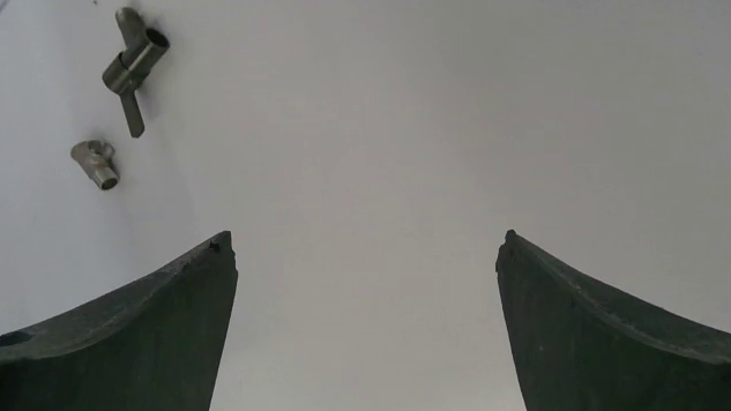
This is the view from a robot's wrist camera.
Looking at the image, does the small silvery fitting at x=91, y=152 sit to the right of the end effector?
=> no
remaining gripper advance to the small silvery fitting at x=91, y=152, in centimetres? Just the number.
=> 23.9
